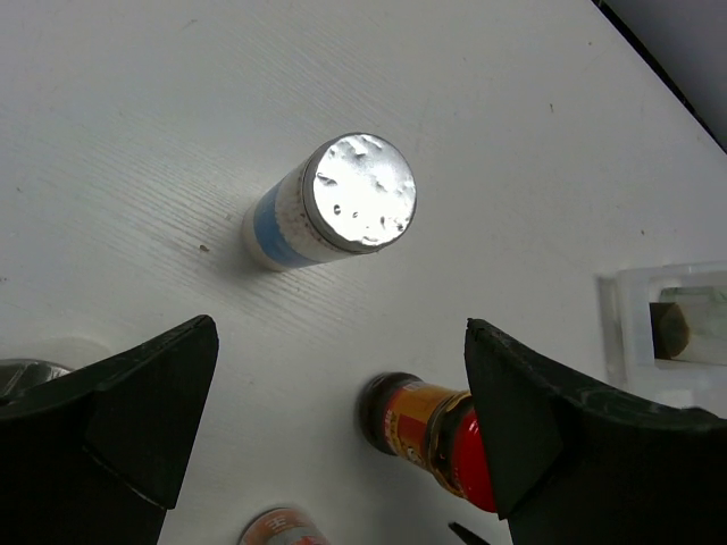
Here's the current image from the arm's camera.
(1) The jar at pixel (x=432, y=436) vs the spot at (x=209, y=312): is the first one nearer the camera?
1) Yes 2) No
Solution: 1
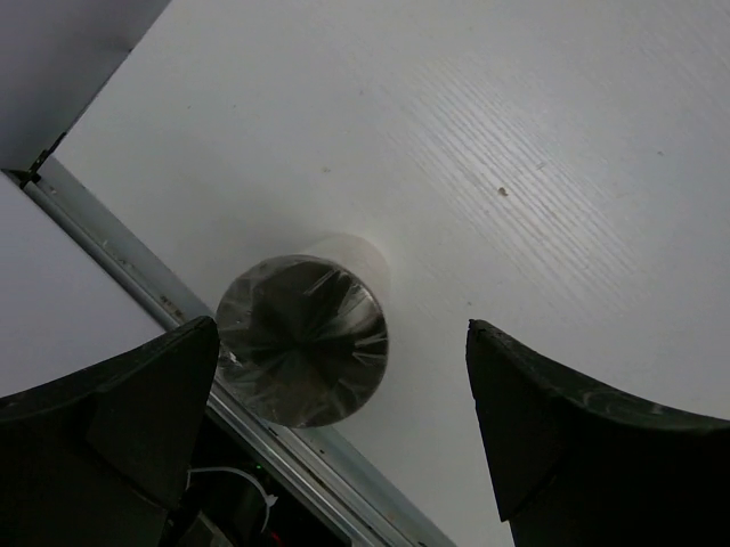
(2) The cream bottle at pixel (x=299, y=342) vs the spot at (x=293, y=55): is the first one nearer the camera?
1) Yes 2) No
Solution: 1
